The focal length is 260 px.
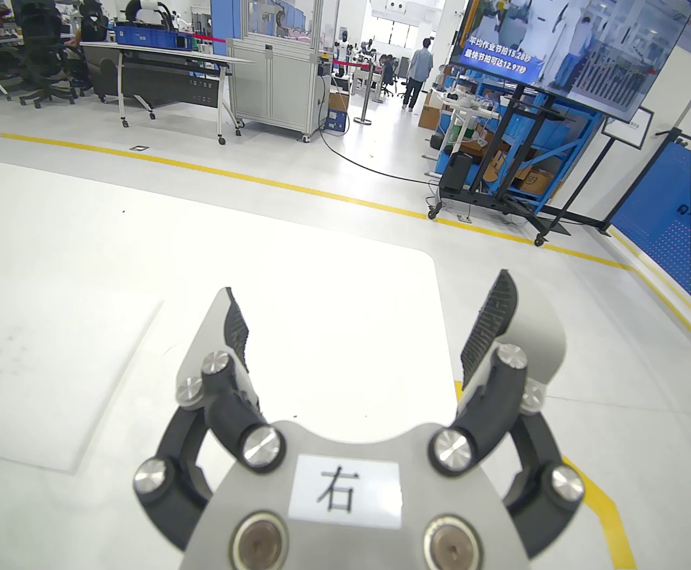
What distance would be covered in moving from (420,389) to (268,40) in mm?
3059

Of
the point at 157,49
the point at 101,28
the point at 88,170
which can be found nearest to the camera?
the point at 88,170

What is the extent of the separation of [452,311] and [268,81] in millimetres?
2687

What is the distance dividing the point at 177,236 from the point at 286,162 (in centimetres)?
220.3

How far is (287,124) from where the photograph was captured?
8.973ft

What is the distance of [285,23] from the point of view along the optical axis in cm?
232.6

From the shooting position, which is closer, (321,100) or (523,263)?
(523,263)

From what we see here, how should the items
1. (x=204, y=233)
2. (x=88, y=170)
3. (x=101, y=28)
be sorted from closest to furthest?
1. (x=204, y=233)
2. (x=88, y=170)
3. (x=101, y=28)

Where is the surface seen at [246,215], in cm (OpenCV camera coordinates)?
(-17.8, -10.0, 49.1)

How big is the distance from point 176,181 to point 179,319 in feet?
6.406

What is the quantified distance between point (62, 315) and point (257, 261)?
24.7cm

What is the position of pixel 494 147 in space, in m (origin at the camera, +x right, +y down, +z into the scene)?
(1.195, -0.925, 1.945)

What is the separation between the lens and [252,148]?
247.4 cm

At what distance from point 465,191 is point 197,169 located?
7.275 feet

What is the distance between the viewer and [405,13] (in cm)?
489.9

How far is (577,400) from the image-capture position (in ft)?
3.281

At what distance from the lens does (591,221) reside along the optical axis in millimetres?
2283

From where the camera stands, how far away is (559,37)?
1.318m

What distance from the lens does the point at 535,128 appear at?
178.7 centimetres

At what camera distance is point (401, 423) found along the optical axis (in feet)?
0.888

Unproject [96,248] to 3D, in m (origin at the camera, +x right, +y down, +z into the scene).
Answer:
(-0.370, -0.028, 0.373)

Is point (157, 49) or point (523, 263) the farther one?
point (157, 49)

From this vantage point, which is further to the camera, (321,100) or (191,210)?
(321,100)
